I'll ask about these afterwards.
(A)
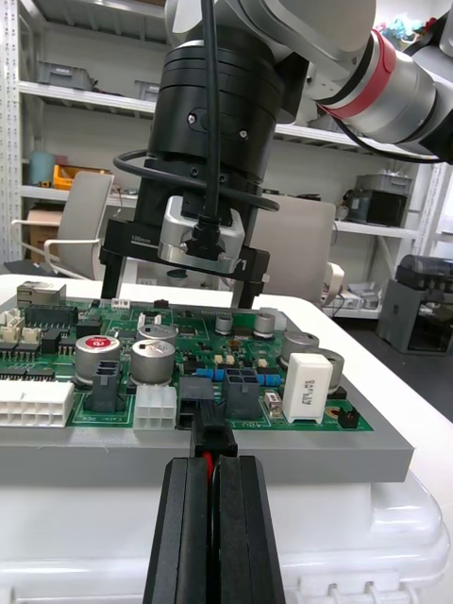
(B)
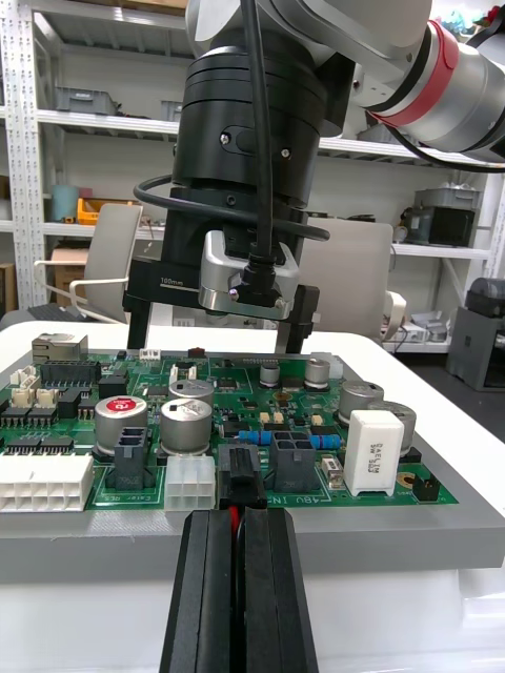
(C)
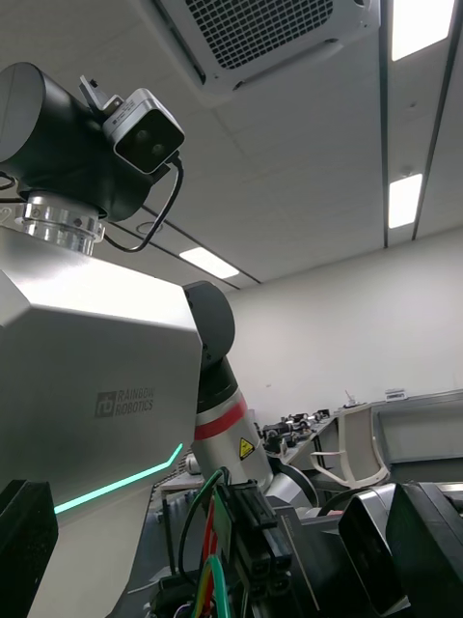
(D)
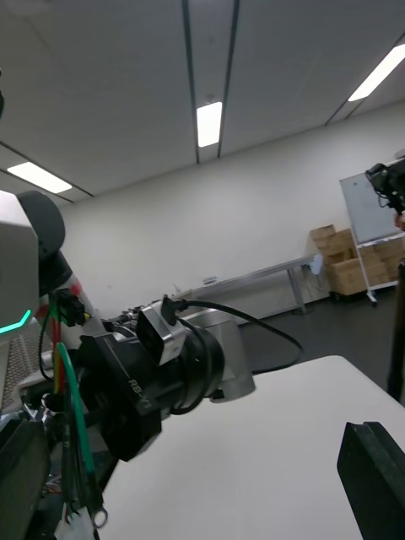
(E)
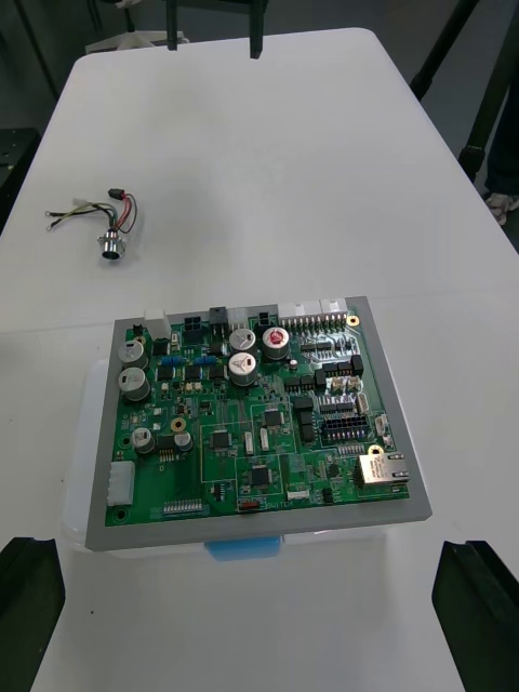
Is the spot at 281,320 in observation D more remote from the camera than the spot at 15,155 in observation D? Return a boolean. True
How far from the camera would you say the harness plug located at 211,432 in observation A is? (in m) Depth: 0.110m.
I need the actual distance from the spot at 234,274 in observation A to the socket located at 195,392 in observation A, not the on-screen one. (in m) ~0.127m
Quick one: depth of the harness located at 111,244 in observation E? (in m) Roughly 0.570m from the viewpoint.
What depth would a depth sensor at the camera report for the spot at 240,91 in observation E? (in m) About 0.870m from the camera.
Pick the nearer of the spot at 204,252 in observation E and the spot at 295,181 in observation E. The spot at 204,252 in observation E.
